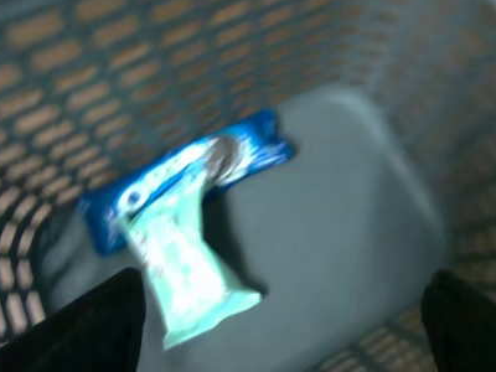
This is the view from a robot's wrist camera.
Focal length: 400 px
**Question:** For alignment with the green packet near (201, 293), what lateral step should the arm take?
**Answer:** left: 7 centimetres

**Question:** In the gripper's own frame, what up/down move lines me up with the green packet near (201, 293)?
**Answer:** down: 19 centimetres

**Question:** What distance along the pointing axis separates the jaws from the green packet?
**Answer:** 18 centimetres

